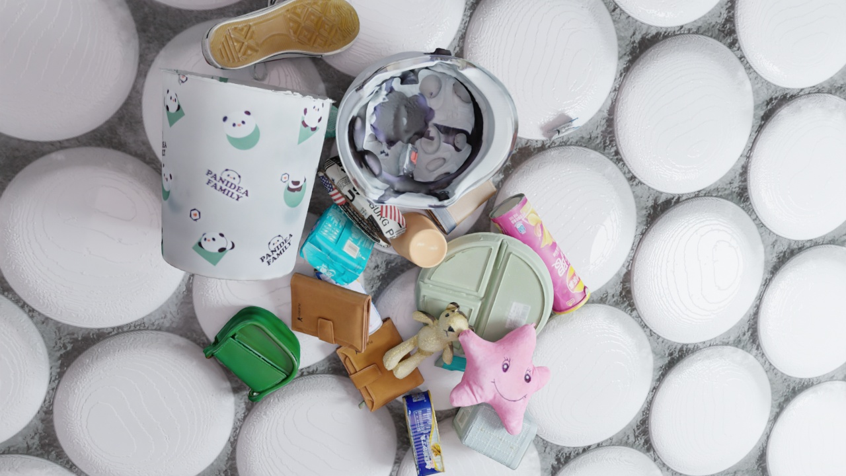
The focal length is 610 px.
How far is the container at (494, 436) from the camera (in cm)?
104.9
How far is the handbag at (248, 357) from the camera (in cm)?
96.1
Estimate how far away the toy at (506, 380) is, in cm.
97.2
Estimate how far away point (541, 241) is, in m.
0.98
